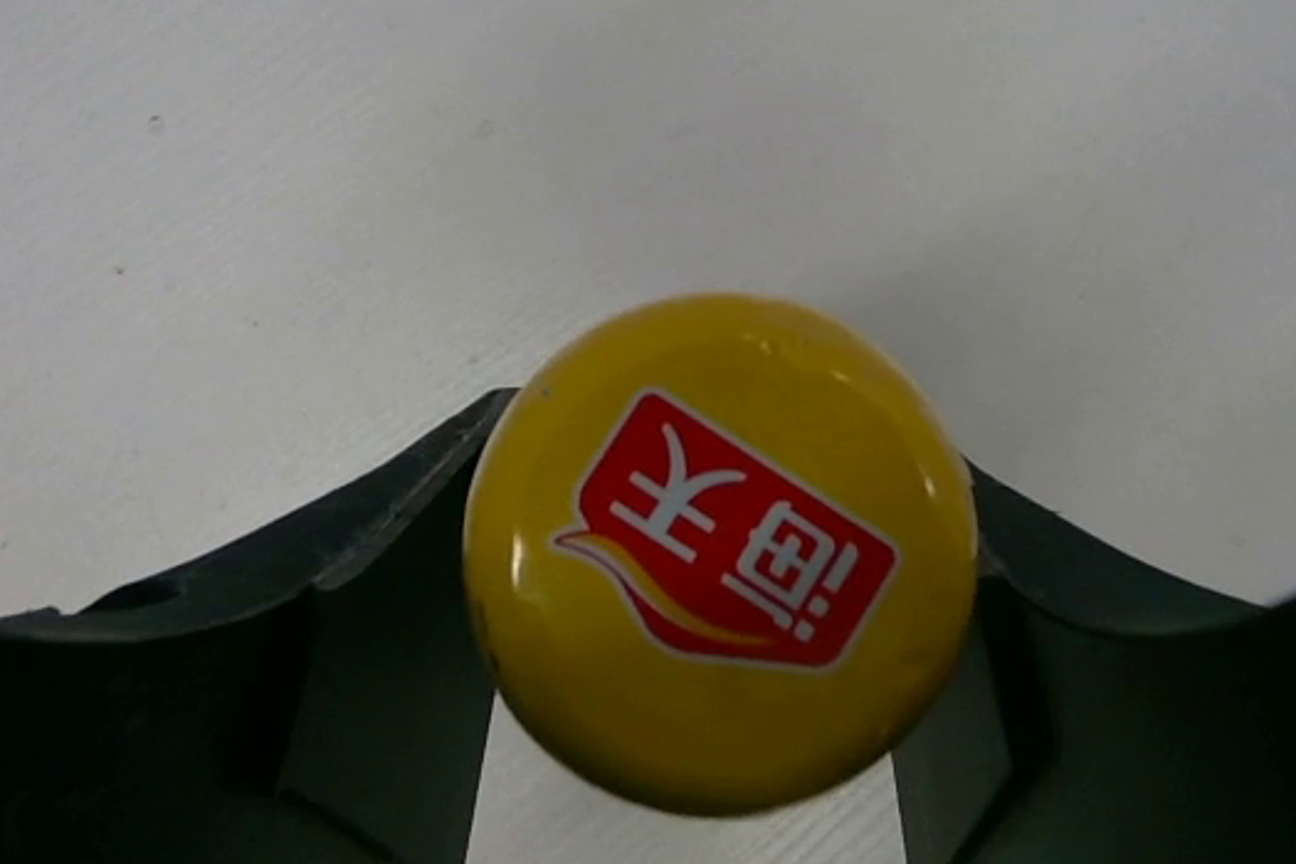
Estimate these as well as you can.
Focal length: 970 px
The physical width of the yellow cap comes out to 5 centimeters.
